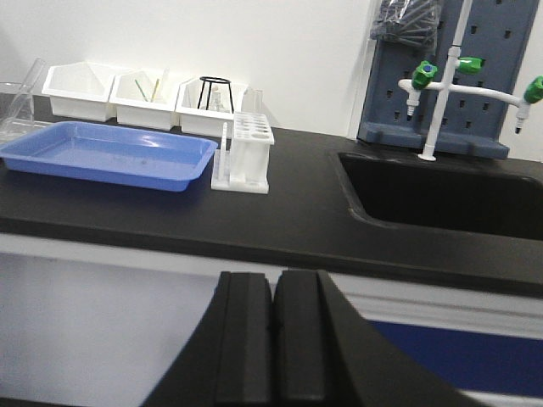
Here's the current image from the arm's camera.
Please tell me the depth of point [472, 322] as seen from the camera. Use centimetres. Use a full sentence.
The distance from the camera to point [472, 322] is 60.5 cm.

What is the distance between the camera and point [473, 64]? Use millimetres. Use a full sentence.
Point [473, 64] is at a depth of 1016 mm.

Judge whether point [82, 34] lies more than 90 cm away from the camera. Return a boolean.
True

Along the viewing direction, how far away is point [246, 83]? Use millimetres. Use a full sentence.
The distance from the camera to point [246, 83] is 1220 mm.

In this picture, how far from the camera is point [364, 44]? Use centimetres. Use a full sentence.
Looking through the camera, point [364, 44] is about 117.6 cm away.

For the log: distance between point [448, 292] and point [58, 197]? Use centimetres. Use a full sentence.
The vector from point [448, 292] to point [58, 197] has a length of 56.6 cm.

